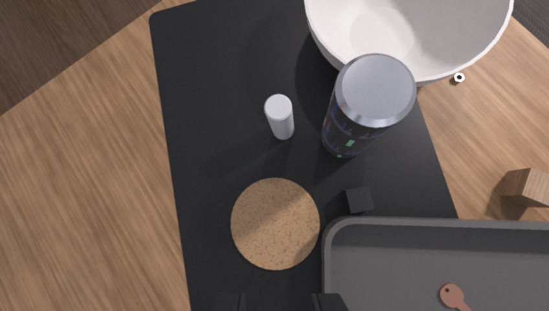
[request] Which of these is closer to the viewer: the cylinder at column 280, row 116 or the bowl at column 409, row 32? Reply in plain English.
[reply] The nearer one is the cylinder.
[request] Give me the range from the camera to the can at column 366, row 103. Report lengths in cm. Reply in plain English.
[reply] The depth is 17.0 cm.
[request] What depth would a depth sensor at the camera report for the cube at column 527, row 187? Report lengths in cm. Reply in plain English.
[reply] It's 24.8 cm away.
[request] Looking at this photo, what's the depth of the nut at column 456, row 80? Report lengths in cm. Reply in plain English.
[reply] I'd say 29.6 cm.
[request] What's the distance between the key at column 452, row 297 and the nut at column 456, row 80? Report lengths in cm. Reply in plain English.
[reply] I'd say 23.1 cm.
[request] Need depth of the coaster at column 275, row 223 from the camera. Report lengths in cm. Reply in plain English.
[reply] Roughly 29.0 cm.
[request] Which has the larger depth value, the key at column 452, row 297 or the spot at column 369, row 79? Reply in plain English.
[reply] I think the key at column 452, row 297.
